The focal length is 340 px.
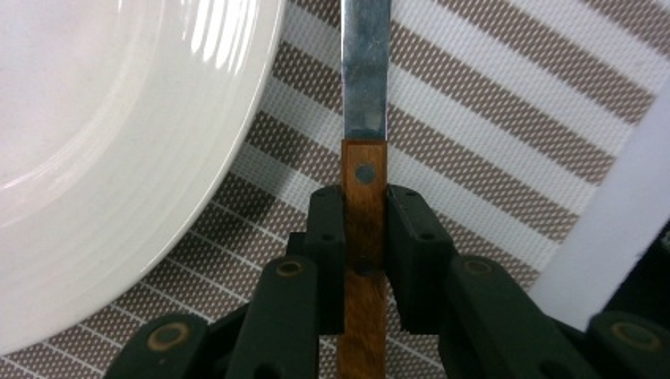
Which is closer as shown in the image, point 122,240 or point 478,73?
point 122,240

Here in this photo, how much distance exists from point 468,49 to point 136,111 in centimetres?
10.2

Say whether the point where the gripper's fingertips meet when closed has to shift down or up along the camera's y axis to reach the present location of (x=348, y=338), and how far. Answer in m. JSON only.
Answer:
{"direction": "down", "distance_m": 0.034}

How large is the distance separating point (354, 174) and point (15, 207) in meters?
0.099

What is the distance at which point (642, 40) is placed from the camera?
0.108 metres

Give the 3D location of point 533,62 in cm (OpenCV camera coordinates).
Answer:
(6.4, -4.1, 11.0)

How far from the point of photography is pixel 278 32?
7.7cm

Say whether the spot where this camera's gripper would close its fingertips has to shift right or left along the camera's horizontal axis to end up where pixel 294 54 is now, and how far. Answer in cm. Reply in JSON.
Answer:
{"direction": "left", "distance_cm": 2.3}

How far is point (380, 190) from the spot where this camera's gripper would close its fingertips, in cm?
2.3

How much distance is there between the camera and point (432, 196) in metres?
0.116

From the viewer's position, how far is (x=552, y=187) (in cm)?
11.5

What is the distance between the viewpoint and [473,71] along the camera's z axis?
0.110m

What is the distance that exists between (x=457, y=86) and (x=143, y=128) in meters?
0.095

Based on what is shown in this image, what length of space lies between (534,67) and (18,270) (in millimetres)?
165

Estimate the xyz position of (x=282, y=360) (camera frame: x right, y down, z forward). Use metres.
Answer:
(-0.007, 0.022, 0.045)

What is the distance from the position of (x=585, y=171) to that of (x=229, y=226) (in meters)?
0.122

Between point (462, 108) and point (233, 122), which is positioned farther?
point (462, 108)

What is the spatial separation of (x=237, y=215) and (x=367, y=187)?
5.1 centimetres

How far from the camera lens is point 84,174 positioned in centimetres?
9.6

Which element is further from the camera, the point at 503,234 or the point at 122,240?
the point at 503,234

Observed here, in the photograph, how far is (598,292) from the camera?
0.121 metres

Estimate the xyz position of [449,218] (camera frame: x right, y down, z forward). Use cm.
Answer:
(3.9, 1.0, 11.7)

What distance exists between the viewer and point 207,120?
8.4cm

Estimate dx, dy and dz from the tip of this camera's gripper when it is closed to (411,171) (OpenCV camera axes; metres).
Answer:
(0.016, -0.014, 0.001)

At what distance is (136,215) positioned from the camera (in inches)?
3.46
